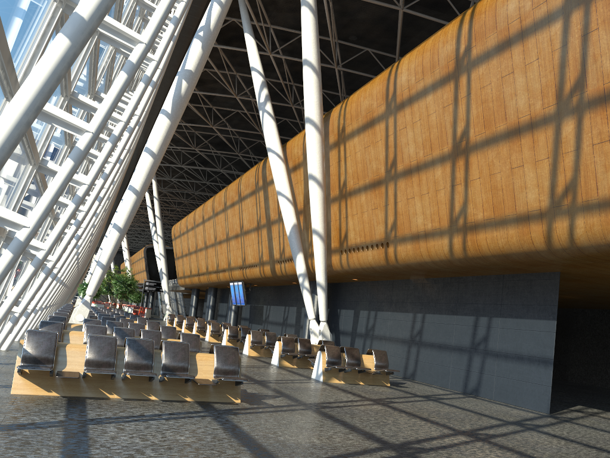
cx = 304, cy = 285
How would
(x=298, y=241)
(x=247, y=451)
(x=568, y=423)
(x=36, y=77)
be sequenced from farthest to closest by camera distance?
(x=298, y=241), (x=568, y=423), (x=247, y=451), (x=36, y=77)

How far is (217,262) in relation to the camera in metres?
31.2

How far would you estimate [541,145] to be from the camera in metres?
9.27

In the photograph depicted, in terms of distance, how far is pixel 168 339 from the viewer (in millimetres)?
11174

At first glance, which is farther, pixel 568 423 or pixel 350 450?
pixel 568 423

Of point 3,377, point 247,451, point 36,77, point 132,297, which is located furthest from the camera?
point 132,297

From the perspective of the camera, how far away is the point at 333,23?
27.1m

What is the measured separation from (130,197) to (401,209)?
24.4 ft

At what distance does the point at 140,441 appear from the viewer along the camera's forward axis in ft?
17.8

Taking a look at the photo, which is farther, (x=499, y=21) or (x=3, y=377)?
(x=499, y=21)

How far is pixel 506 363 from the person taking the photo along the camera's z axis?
1232cm

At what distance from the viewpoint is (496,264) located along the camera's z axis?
1124 centimetres

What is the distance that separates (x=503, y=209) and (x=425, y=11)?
69.5 ft

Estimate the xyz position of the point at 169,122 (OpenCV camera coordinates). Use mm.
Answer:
(-3742, -4511, 14501)

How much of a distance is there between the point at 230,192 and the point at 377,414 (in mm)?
20154

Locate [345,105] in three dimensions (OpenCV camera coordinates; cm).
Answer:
(119, -532, 1551)

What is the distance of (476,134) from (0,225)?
8.90 meters

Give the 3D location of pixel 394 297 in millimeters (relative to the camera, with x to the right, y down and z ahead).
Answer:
(2902, 362, 17000)

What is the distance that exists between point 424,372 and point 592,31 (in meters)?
9.52

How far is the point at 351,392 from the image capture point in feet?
36.6

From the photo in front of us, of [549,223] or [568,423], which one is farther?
[568,423]

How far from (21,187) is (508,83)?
334 inches

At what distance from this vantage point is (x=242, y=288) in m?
27.5
